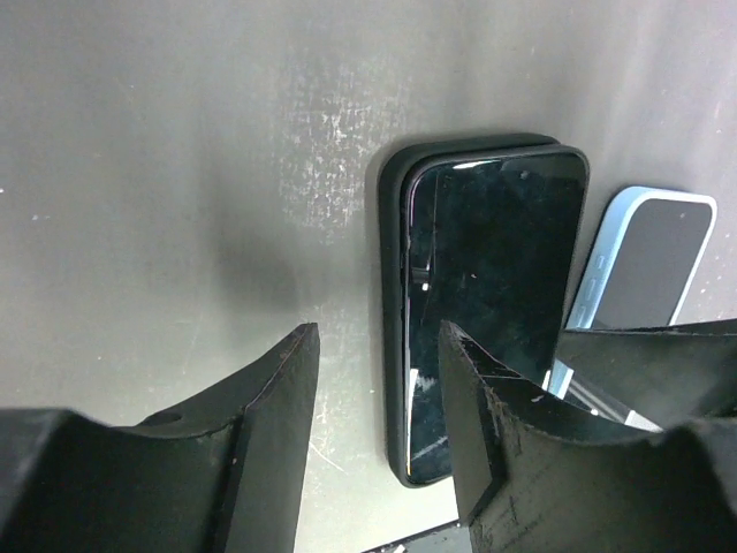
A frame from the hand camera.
Q1. is it lined up with the black phone at x=479, y=216 within 2 cm or not
Yes or no?
A1. no

Q2. How far forward along the gripper's pointing direction does the black phone at x=479, y=216 sit relative to the gripper's fingertips in centimetres? Digits only.
A2. 3.4

